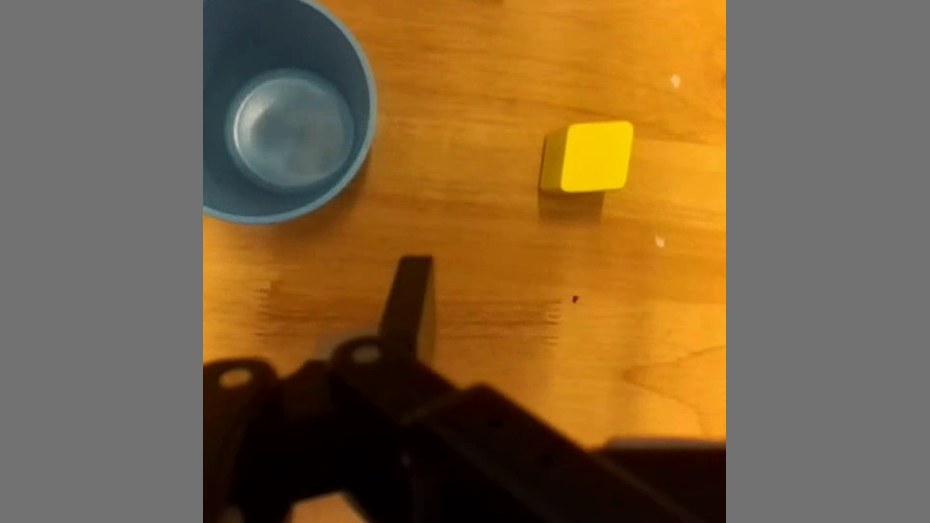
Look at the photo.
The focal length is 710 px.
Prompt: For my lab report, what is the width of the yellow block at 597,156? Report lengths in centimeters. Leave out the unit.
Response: 4.1

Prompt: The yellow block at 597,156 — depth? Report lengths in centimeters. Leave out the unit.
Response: 30.4

